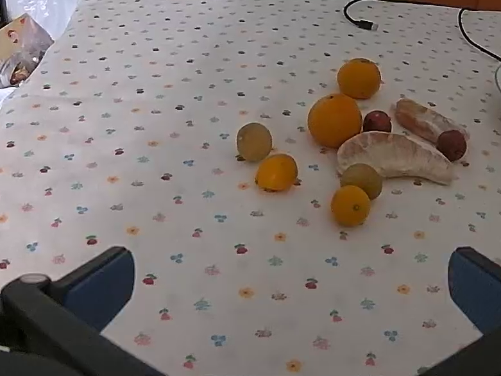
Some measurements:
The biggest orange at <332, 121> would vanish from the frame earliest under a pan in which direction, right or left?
left

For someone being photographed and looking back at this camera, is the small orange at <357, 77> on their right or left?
left

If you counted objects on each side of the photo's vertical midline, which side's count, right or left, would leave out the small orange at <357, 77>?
left

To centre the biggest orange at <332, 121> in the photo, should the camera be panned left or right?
right

